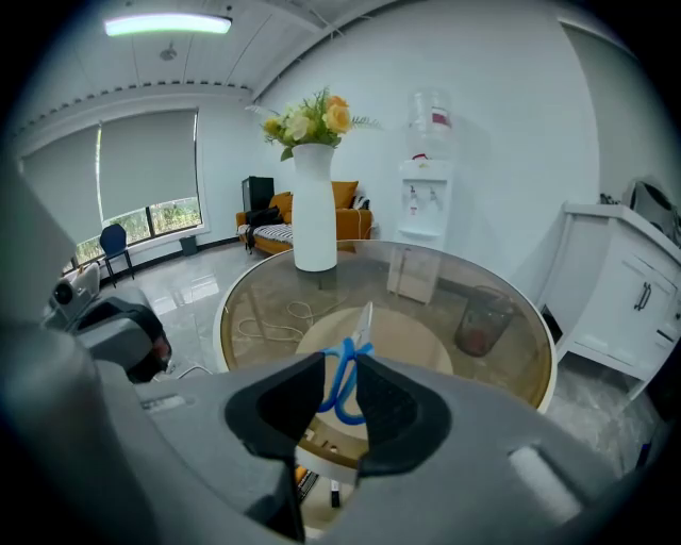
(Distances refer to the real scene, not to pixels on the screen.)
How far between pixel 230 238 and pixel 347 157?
259.7cm

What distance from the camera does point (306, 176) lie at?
0.26 metres

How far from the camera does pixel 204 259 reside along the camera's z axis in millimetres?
1887

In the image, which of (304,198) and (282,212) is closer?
(304,198)

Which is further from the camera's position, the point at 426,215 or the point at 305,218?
the point at 426,215

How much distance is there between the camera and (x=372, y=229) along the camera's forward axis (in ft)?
4.67

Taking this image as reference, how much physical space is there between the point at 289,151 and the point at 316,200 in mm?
126

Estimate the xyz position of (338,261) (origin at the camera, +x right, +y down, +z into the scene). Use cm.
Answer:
(-0.8, -2.9, 38.7)

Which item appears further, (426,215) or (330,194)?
(426,215)

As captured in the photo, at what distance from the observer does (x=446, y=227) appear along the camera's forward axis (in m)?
0.76

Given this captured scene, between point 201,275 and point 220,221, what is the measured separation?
1607mm

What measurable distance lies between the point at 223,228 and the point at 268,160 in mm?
1466

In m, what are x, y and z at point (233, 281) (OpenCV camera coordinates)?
(-0.973, 0.073, 1.276)

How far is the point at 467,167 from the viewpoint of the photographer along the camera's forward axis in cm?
75.9

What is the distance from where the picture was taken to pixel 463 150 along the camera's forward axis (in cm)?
73.3

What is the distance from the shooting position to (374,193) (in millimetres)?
1294

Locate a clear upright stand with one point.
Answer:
(415, 275)

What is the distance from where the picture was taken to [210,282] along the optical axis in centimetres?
124.4
